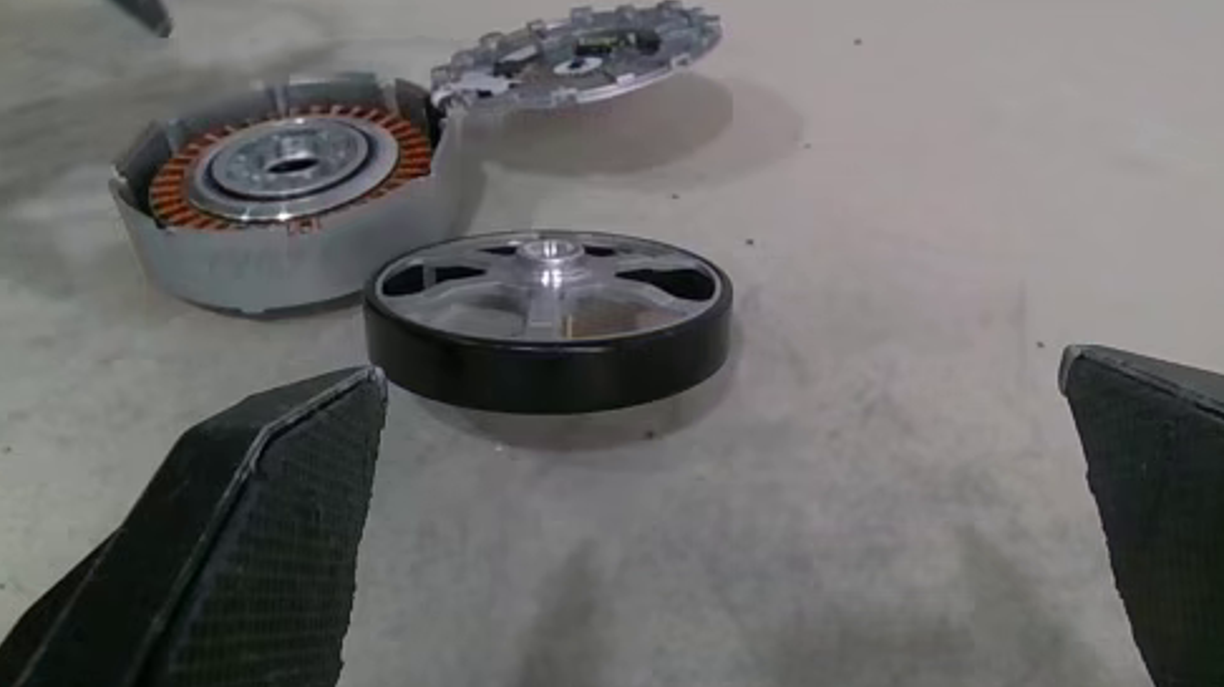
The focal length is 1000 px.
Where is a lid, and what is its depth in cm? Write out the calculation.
Position in the image: (598, 54)
Endpoints: (431, 85), (720, 28)
Size in the image = √((720 - 431)² + (85 - 28)²) = 295 px
True size ≈ 9.0 cm
Distance = focal length × true size / size in the image = 1000 × 9.0 / 295 = 30.5 cm
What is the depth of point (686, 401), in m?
0.232
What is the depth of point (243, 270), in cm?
25.3
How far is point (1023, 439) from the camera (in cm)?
21.7
